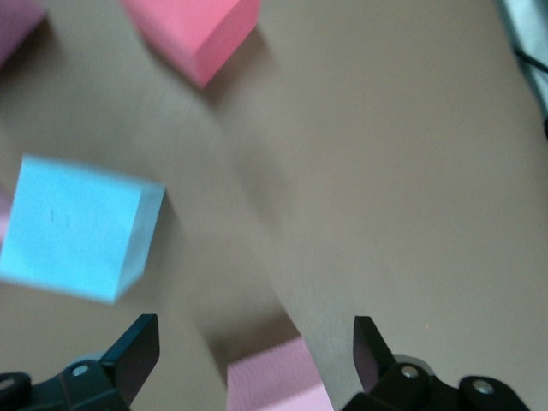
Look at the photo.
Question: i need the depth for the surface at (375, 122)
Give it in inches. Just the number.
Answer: 9.7

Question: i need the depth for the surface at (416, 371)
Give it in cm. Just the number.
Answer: 10.3

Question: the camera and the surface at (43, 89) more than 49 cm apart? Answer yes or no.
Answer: No.

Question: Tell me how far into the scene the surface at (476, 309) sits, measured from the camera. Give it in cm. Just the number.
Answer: 26.6

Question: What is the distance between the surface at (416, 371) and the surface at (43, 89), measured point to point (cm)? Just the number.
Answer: 26.3

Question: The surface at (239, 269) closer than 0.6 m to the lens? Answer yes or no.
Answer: Yes.

